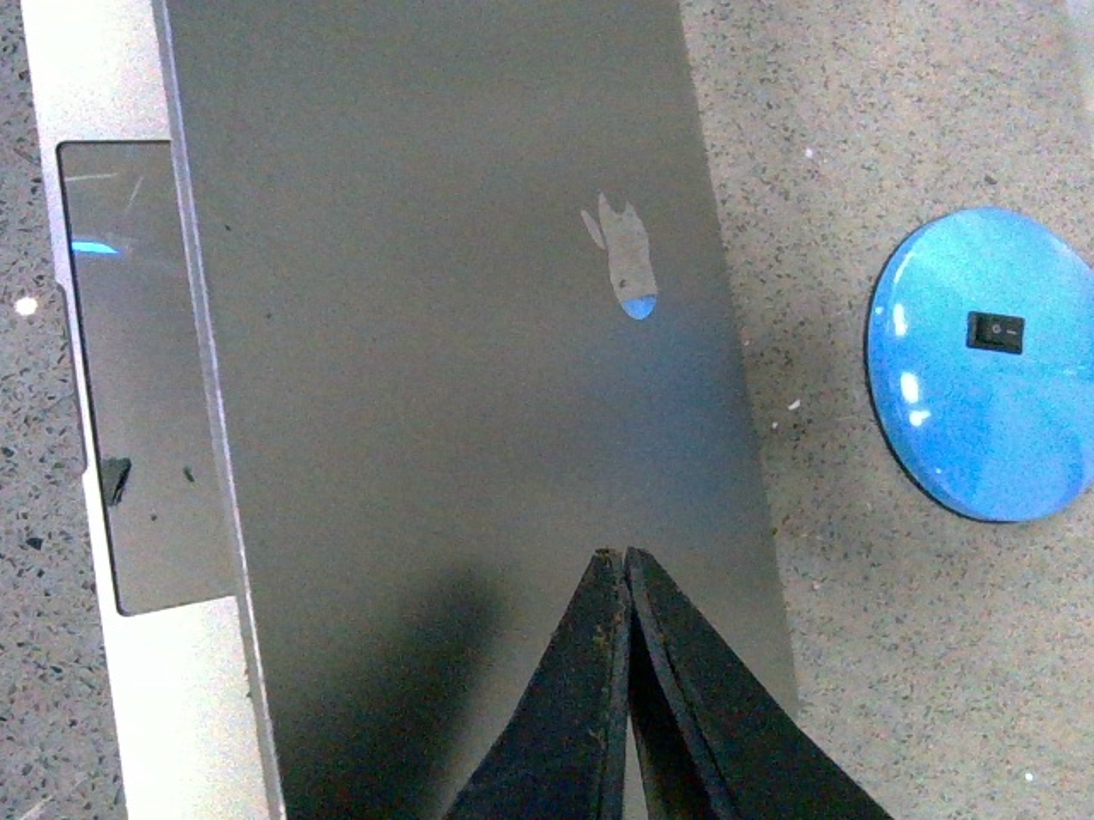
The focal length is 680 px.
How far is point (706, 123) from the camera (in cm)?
26.9
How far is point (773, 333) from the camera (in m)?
0.27
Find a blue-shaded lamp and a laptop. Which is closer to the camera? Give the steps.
Blue-shaded lamp: pixel (982, 311), depth ~ 27.2 cm
Laptop: pixel (370, 568), depth ~ 9.5 cm
Depths: 9.5 < 27.2
Closer: laptop
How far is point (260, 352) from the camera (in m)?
0.09
